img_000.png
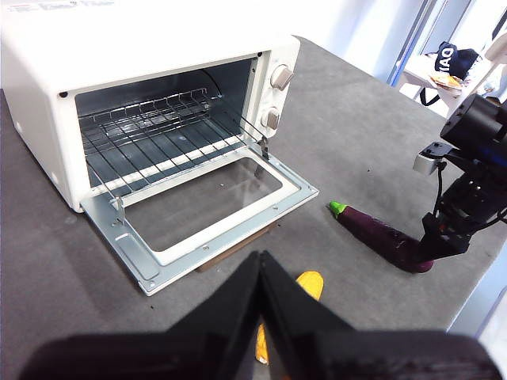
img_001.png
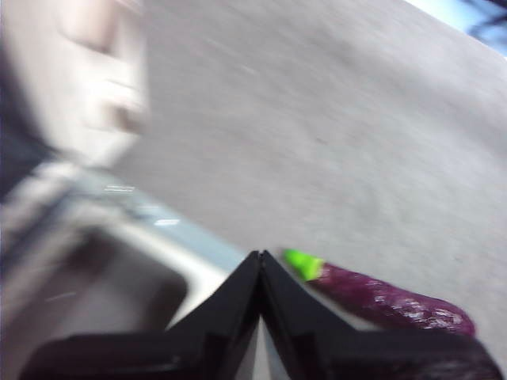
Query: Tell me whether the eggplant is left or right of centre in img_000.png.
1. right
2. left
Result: 1.
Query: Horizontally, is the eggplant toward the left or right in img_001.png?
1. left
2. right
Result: 2.
